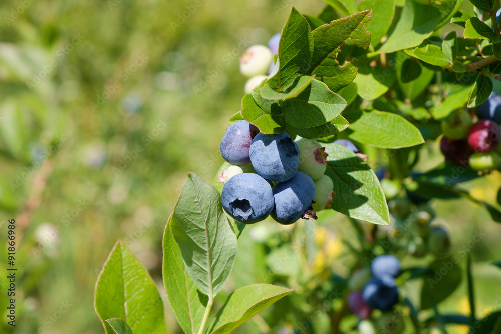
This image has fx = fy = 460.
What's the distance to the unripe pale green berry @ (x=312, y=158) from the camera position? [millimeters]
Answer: 137 mm
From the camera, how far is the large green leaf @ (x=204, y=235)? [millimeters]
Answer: 133 mm
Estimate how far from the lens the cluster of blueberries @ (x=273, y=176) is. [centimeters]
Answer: 12.8 cm
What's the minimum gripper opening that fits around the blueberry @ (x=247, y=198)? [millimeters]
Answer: 15 mm
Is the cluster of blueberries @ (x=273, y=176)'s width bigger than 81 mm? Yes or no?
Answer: No
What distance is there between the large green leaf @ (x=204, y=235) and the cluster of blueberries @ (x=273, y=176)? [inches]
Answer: 1.0 in
